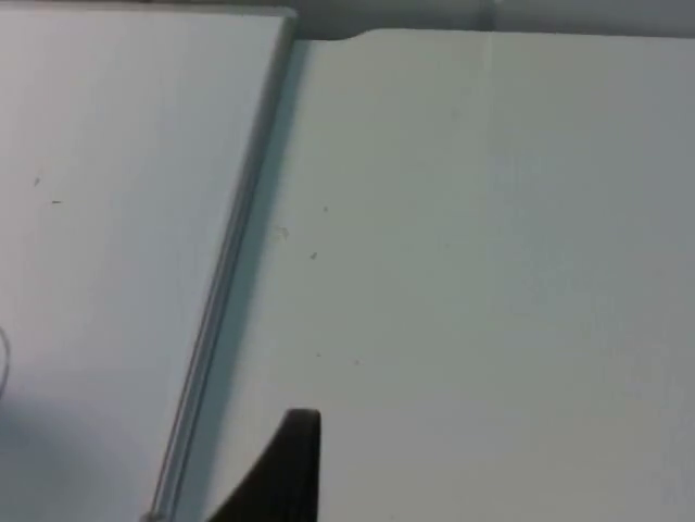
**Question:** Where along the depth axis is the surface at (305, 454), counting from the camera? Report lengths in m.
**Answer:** The camera is 0.096 m from the surface at (305, 454).

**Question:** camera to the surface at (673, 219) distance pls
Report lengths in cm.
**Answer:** Roughly 53.2 cm from the viewpoint.

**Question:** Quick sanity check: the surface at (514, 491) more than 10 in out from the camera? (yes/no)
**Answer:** yes

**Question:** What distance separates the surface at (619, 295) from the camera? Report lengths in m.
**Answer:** Estimated at 0.483 m.

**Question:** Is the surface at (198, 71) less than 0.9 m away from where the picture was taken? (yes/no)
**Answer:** yes

